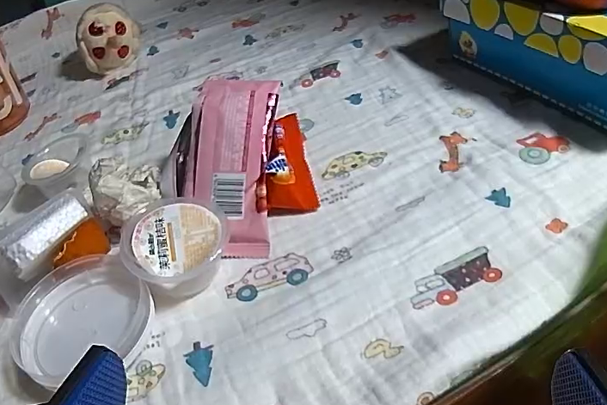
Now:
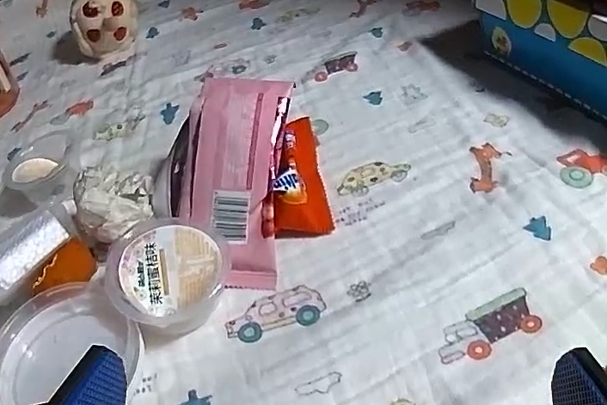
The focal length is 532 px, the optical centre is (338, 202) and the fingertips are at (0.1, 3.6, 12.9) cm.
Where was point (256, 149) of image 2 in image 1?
[250, 137]
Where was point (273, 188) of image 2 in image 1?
[265, 170]
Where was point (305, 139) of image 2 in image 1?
[293, 132]
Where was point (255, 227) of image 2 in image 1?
[250, 204]
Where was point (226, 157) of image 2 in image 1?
[224, 145]
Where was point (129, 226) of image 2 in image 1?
[139, 207]
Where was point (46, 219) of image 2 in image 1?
[67, 200]
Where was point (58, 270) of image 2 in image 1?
[77, 246]
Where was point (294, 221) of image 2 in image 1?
[284, 199]
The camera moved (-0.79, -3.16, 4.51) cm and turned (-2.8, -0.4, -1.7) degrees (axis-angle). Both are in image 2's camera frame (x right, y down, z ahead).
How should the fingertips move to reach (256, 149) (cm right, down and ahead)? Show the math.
Match in image 1: (250, 137)
Lens distortion: small
Without the rotation = (250, 137) rotated by (2.8, 0.4, 1.7) degrees = (256, 108)
Shift in y = 108 - 149 = -41 px
Pixels from centre = 108 - 202 = -94 px
Depth = (focal length * move down - pixels from centre * move ahead) / shift = (532 * (-3.16) - (-94) * 4.51) / (-41) = (-1681.12 - (-423.94)) / (-41) = -1257.18 / (-41) = 30.7 cm
Right of the camera = (x - centre x) * depth / focal length = (256 - 338) * 30.7 / 532 = -4.7 cm
Down from the camera = (y - centre y) * depth / focal length = (149 - 202) * 30.7 / 532 = -3.1 cm
Offset = (right, down, depth) - fingertips = (-4.7, -3.1, 30.7) - (0.1, 3.6, 12.9) = (-4.8, -6.7, 17.8) cm
Between the fingers? no
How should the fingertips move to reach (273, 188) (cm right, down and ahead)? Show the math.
Match in image 1: (265, 170)
Lens distortion: small
Without the rotation = (265, 170) rotated by (2.8, 0.4, 1.7) degrees = (270, 142)
Shift in y = 142 - 188 = -46 px
Pixels from centre = 142 - 202 = -60 px
Depth = (focal length * move down - pixels from centre * move ahead) / shift = (532 * (-3.16) - (-60) * 4.51) / (-46) = (-1681.12 - (-270.6)) / (-46) = -1410.52 / (-46) = 30.7 cm
Right of the camera = (x - centre x) * depth / focal length = (273 - 338) * 30.7 / 532 = -3.8 cm
Down from the camera = (y - centre y) * depth / focal length = (188 - 202) * 30.7 / 532 = -0.8 cm
Offset = (right, down, depth) - fingertips = (-3.8, -0.8, 30.7) - (0.1, 3.6, 12.9) = (-3.9, -4.4, 17.8) cm
Between the fingers? no
